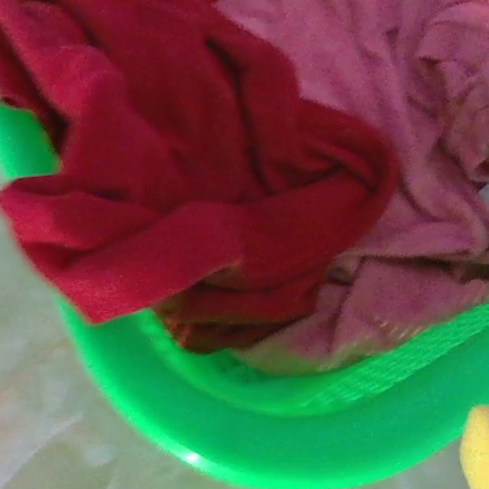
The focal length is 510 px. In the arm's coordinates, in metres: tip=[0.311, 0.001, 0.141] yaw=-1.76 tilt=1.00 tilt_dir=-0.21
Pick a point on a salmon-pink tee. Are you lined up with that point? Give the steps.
Salmon-pink tee: at (432, 95)
Spot straight below the gripper: (207, 468)
Error right in the image ≈ 0.117 m
Error up in the image ≈ 0.176 m
Image right, in the arm's axes = (cos(yaw), sin(yaw)) = (cos(-1.76), sin(-1.76)) = (-0.188, -0.982)
Image up, in the arm's axes = (-sin(yaw), cos(yaw)) = (0.982, -0.188)
Move = error right × image right + error up × image up = 0.117 × (-0.188, -0.982) + 0.176 × (0.982, -0.188) = (0.151, -0.148) m
Goal = tip + move = (0.311, 0.001) + (0.151, -0.148) = (0.462, -0.147) m
Distance to move = √(0.151² + (-0.148)²) = 0.211 m
Lined up (within 0.02 m)? 0.211 ≥ 0.02, so no
